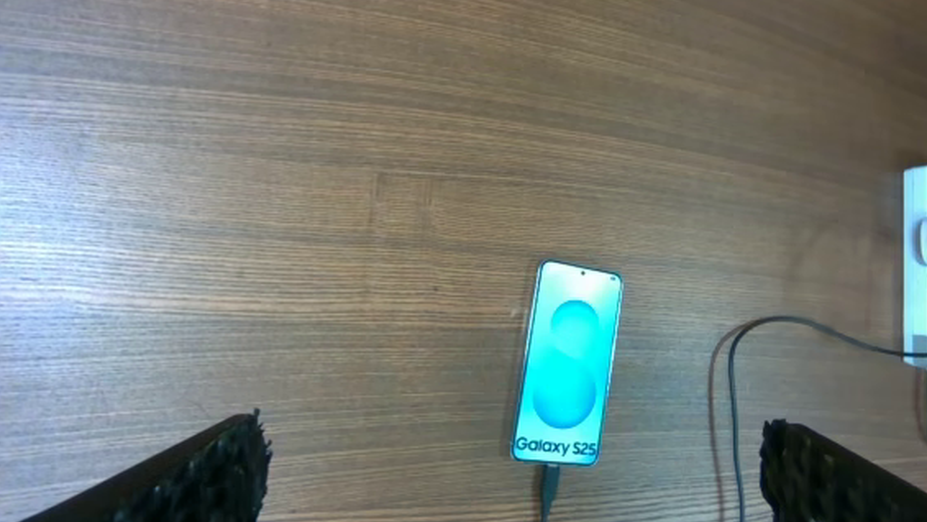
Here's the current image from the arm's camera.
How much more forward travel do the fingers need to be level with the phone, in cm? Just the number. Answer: 26.3
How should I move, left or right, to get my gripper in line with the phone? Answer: right
